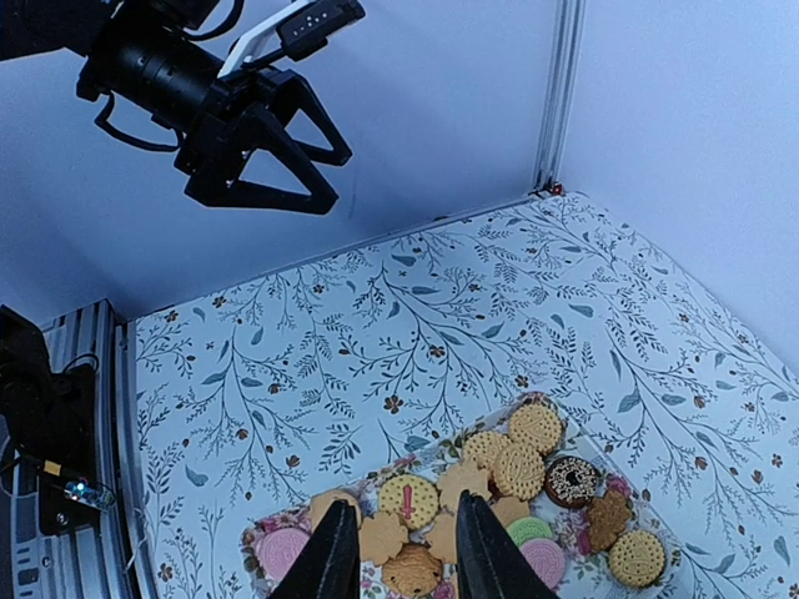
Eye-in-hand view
If the camera pans right, will the pink cookie at 542,554 drift toward the middle of the frame?
1. no
2. yes
2
Going by the picture, should the flowered tray at 587,579 be shifted right or left to make it more off-centre?
1. right
2. left
1
